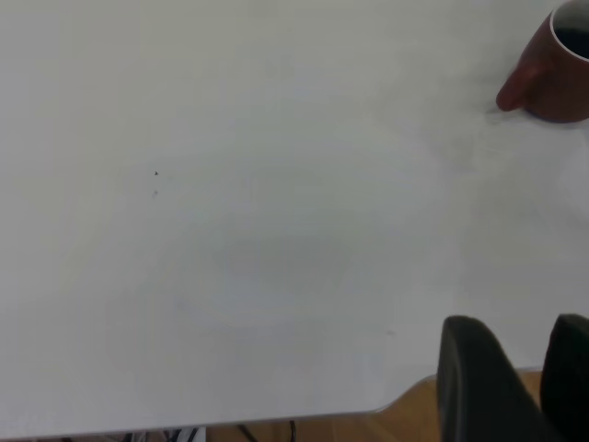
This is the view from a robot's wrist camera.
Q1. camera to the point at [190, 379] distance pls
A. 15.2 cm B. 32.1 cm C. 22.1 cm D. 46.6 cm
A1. D

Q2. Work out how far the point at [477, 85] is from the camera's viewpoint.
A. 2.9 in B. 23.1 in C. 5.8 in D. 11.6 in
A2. B

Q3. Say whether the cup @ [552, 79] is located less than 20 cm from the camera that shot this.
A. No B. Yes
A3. A

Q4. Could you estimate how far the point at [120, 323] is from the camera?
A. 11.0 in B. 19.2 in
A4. B

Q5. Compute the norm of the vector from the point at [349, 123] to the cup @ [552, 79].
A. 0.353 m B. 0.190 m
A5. B

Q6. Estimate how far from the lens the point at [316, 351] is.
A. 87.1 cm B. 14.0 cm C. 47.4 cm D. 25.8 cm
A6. C

